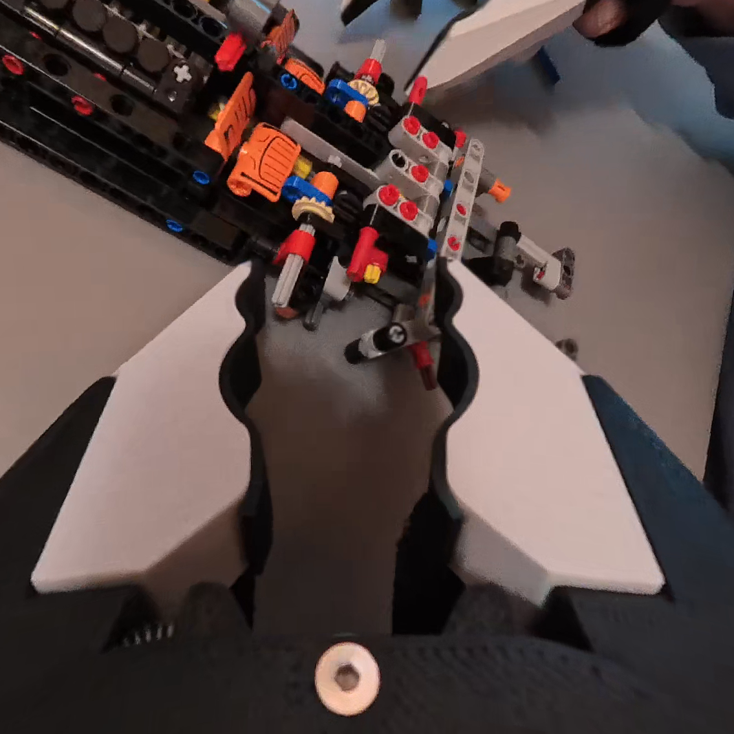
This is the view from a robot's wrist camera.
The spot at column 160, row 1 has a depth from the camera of 0.125 meters.
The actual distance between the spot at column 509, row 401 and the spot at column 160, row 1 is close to 0.133 meters.
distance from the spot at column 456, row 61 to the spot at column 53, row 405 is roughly 0.166 meters
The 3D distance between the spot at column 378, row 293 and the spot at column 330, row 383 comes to 0.035 meters.
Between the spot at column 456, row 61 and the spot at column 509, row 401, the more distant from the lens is the spot at column 456, row 61.
